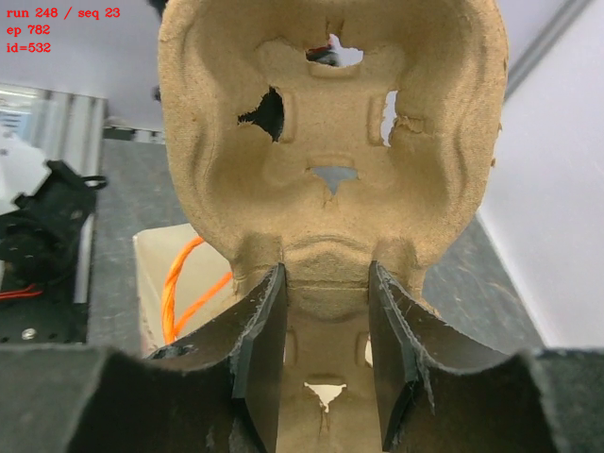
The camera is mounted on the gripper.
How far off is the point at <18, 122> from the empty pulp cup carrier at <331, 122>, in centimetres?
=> 61.4
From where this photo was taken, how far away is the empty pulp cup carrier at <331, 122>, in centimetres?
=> 15.9
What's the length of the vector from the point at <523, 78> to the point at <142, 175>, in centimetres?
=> 72.4
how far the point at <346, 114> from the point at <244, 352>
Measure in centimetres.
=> 10.9
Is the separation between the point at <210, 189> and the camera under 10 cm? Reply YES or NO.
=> NO
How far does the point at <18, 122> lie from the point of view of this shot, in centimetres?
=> 60.3
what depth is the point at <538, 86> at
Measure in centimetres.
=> 74.6
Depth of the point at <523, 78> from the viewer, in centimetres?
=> 77.4
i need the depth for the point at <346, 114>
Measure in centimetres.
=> 15.7
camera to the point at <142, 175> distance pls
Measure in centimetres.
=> 62.3
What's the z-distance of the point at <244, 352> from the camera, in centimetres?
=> 7.4
